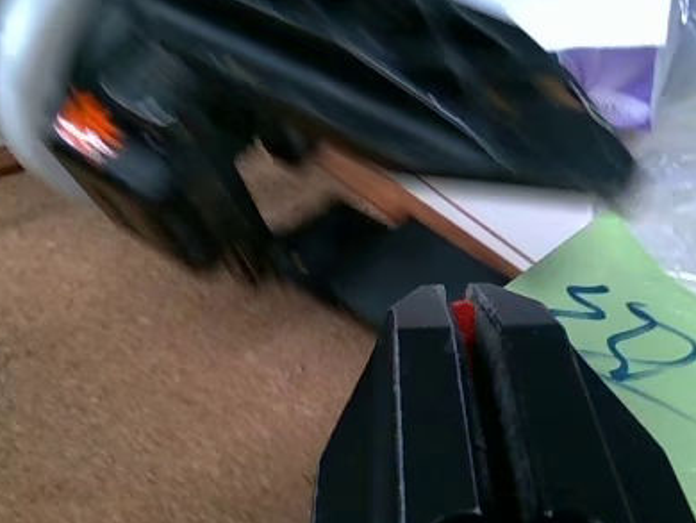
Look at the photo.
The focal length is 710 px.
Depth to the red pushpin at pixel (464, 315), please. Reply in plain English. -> The depth of the red pushpin at pixel (464, 315) is 3.4 inches.
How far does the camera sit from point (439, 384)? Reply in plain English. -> Point (439, 384) has a depth from the camera of 2.7 inches.
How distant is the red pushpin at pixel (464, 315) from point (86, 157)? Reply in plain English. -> The red pushpin at pixel (464, 315) lies at a distance from point (86, 157) of about 3.0 inches.
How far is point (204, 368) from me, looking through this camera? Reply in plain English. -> Seen from the camera, point (204, 368) lies at a depth of 8.9 inches.
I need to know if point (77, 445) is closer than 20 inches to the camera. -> yes
